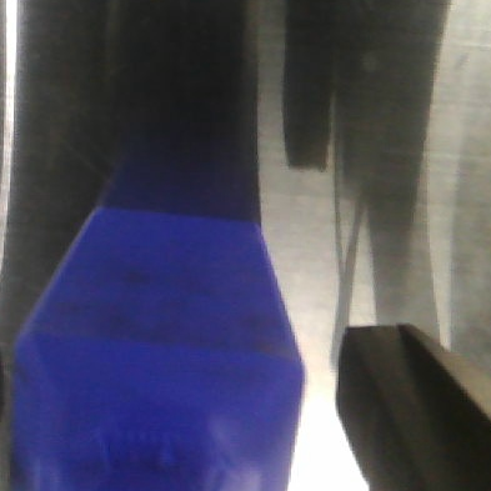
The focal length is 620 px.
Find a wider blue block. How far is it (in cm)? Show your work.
Position in the image: (160, 371)
Opposite edges: (16, 363), (302, 371)
Size in pixels = √((302 - 16)² + (371 - 363)²) = 286 px
Real size ≈ 4.2 cm
Distance from the camera = focal length × real size / size in pixels = 620 × 4.2 / 286 = 9.1 cm
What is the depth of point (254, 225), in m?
0.154
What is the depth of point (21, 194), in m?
0.155
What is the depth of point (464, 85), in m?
0.143
